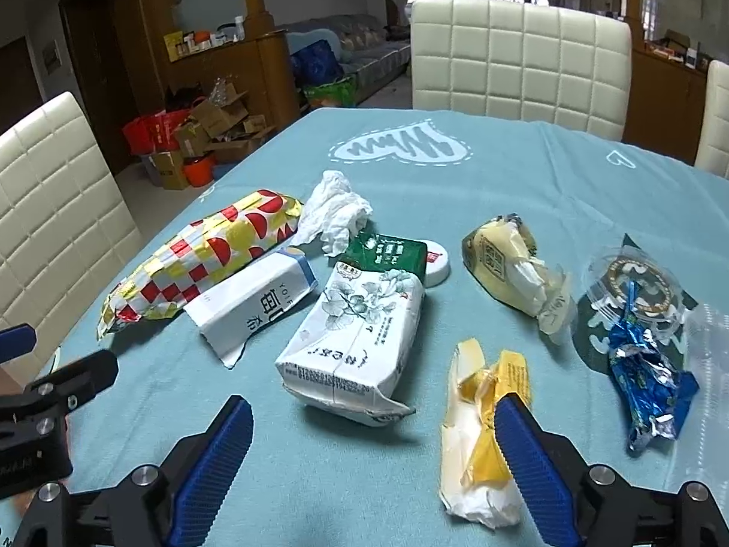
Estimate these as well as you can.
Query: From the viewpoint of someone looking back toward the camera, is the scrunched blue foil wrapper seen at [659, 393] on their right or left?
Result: Left.
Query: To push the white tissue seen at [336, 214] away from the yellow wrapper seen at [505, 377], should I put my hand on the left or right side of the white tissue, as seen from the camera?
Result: Right.
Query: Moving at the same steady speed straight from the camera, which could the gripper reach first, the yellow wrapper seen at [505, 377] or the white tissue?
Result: The yellow wrapper.
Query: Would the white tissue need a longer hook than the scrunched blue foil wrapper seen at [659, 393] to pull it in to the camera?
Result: Yes.
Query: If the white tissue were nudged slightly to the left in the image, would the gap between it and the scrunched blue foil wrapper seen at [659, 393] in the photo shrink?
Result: No.
